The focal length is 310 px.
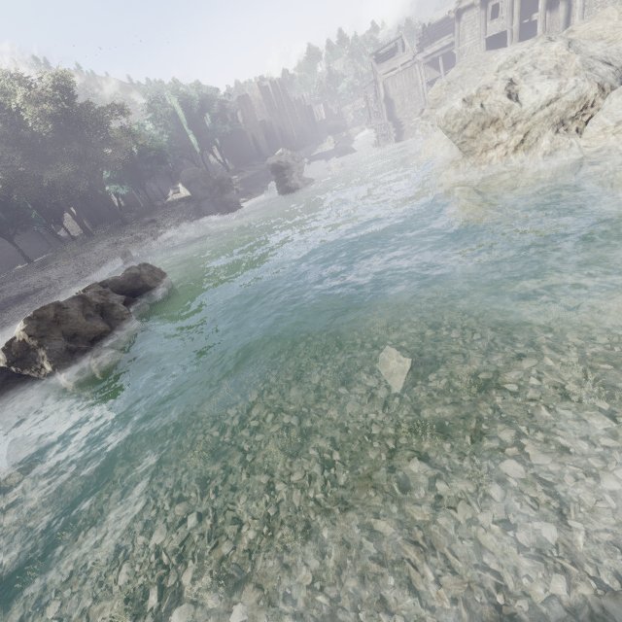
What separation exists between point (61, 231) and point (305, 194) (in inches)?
1650

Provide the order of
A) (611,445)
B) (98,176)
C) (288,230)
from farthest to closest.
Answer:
(98,176) → (288,230) → (611,445)

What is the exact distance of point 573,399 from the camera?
347 cm

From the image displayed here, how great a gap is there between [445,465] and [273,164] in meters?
32.5

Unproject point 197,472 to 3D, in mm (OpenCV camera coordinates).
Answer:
(-1729, 2471, 4750)

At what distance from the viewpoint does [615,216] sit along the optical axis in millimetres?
6641

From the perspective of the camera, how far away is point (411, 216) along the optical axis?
472 inches

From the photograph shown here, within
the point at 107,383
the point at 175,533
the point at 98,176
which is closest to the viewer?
the point at 175,533

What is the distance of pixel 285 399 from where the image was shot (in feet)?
17.4

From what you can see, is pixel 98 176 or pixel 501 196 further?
pixel 98 176

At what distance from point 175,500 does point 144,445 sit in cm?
179

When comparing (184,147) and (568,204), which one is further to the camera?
(184,147)

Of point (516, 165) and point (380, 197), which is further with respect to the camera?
point (380, 197)

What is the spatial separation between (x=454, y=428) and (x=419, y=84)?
5289 cm

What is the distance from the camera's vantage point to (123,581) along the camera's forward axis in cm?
380

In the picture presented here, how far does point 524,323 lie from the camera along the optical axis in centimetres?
513

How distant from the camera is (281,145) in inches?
2537

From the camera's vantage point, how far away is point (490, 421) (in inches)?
145

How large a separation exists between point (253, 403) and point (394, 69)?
54.6 meters

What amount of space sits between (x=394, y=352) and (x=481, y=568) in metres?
2.67

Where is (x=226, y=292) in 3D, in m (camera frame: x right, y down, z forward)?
(-3.00, -0.68, 11.09)

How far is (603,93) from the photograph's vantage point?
24.4 ft

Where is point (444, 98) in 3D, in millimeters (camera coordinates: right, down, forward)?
(8809, -13998, 20500)
